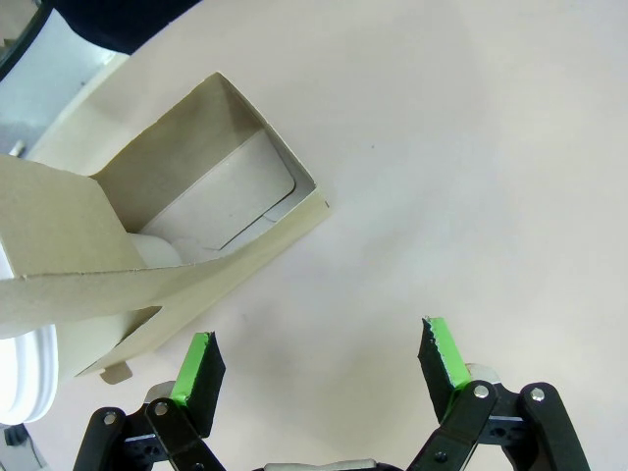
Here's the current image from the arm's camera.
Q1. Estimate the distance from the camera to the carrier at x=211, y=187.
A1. Estimated at 26.1 centimeters.

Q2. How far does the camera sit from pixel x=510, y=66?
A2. Somewhere near 23.4 centimeters.

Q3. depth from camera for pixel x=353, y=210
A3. 24.5 centimeters.

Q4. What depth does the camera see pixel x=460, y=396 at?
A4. It's 8.9 centimeters away.

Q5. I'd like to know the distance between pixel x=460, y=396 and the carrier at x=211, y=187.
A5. ~22.6 centimeters

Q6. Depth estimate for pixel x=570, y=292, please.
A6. Looks like 21.6 centimeters.

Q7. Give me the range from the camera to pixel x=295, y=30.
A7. About 26.2 centimeters from the camera.

